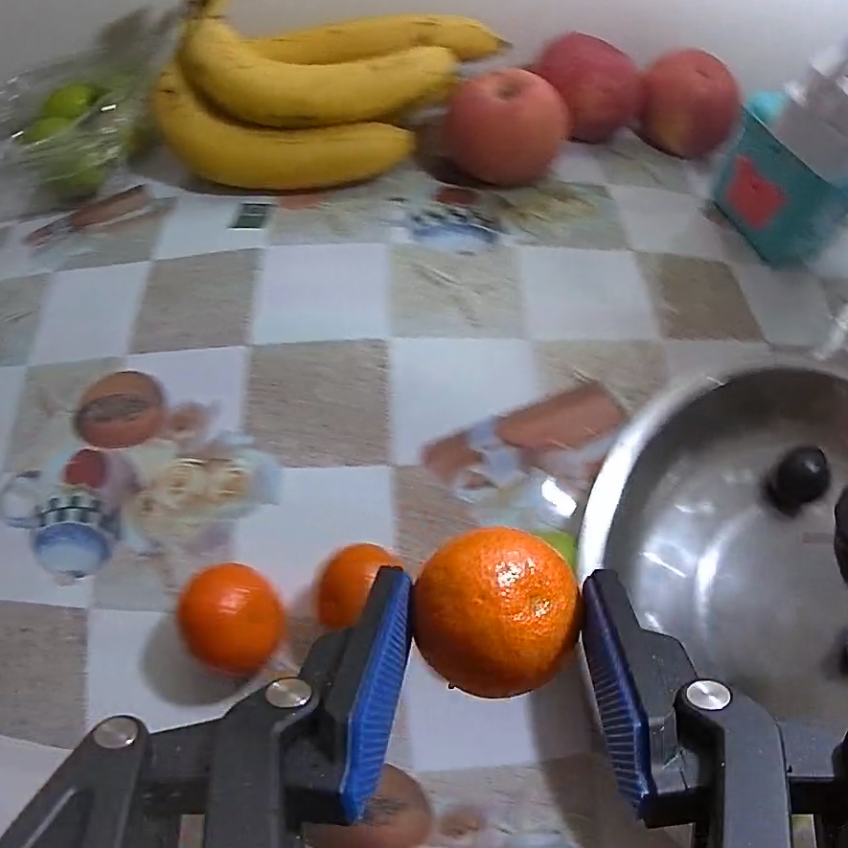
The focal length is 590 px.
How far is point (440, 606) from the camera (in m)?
0.10
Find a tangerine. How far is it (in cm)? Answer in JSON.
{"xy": [492, 602], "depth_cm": 10.2}
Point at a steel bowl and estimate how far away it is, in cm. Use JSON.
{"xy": [744, 581], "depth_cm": 23.5}
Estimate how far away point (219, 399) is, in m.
0.24
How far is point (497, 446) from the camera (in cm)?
25.0
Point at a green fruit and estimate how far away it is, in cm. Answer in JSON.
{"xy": [78, 96], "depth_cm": 30.5}
